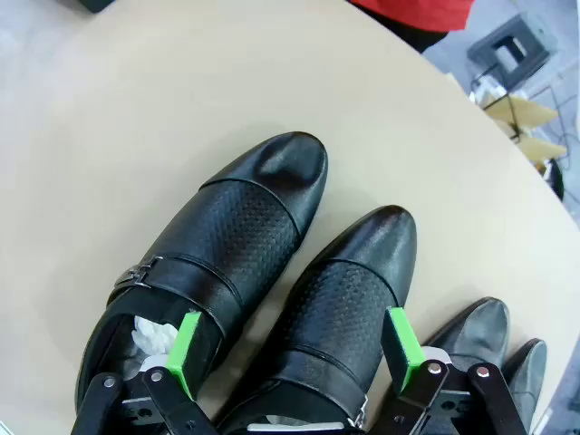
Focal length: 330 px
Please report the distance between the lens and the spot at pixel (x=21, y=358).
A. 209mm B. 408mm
A
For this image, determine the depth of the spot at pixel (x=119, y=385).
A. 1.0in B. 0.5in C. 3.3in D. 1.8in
C
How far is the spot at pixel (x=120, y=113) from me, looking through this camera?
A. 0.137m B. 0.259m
B
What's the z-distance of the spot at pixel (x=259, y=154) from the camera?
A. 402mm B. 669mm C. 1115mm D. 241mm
D
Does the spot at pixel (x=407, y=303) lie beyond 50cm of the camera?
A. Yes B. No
B
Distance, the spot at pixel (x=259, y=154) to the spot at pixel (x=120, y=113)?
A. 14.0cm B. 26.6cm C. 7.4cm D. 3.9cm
A
